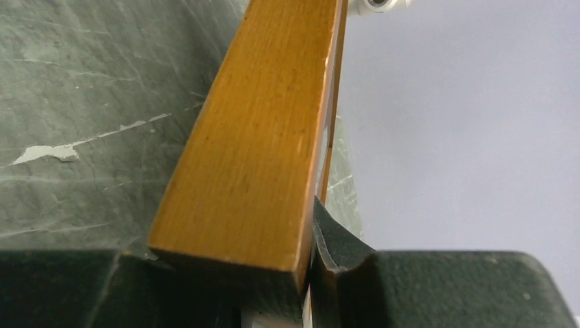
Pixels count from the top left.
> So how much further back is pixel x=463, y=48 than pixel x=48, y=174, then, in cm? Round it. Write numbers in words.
Forty centimetres
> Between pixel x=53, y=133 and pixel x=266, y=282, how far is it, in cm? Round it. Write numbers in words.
Eighteen centimetres
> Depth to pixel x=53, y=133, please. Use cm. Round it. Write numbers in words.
Seventeen centimetres
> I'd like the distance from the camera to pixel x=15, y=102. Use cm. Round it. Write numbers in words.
Sixteen centimetres
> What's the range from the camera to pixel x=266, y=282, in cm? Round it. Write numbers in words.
Six centimetres
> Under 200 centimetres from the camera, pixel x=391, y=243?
Yes
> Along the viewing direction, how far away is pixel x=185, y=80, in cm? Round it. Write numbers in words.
Twenty-seven centimetres
